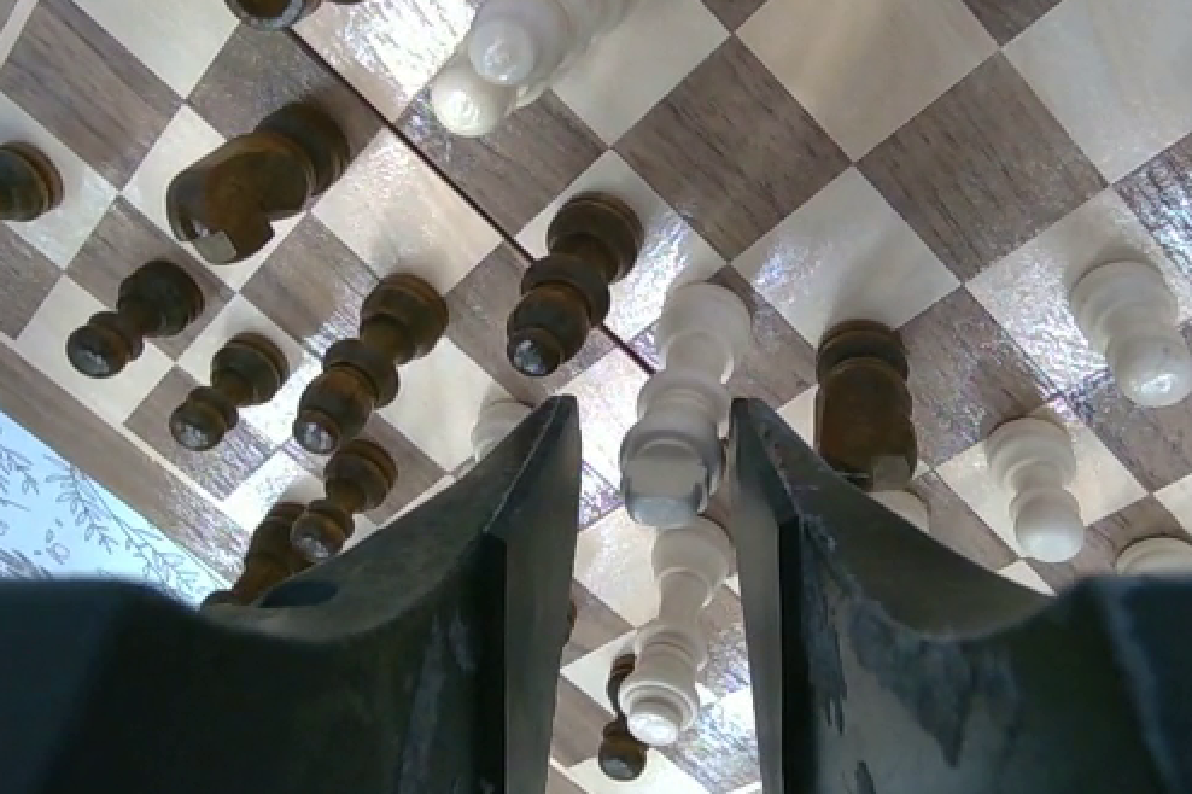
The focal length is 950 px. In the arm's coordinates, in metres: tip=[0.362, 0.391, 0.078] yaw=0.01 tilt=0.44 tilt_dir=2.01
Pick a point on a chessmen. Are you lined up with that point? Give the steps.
Chessmen: at (13, 184)
Spot straight below the gripper: (647, 420)
Offset right in the image ≈ -0.135 m
Offset up in the image ≈ 0.021 m
Image right, in the arm's axes = (cos(yaw), sin(yaw)) = (cos(0.01), sin(0.01)) = (1.000, 0.010)
Image up, in the arm's axes = (-sin(yaw), cos(yaw)) = (-0.010, 1.000)
Move = offset right · image right + offset up · image up = -0.135 · (1.000, 0.010) + 0.021 · (-0.010, 1.000) = (-0.135, 0.020) m
Target = tip + move = (0.362, 0.391) + (-0.135, 0.020) = (0.227, 0.411) m
Distance to move = √((-0.135)² + 0.020²) = 0.136 m
Lined up (within 0.02 m)? 0.136 ≥ 0.02, so no
